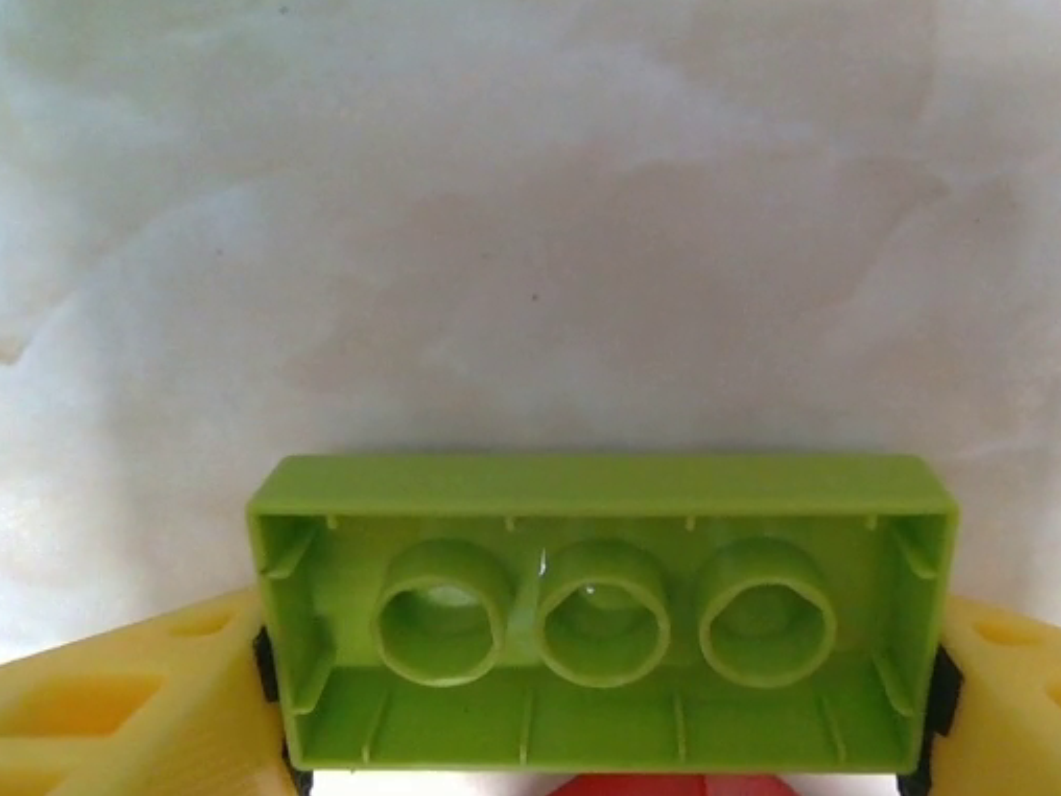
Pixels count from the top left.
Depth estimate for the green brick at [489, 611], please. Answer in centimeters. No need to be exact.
8 centimeters
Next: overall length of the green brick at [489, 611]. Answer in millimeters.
64 millimeters
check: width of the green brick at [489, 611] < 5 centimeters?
yes
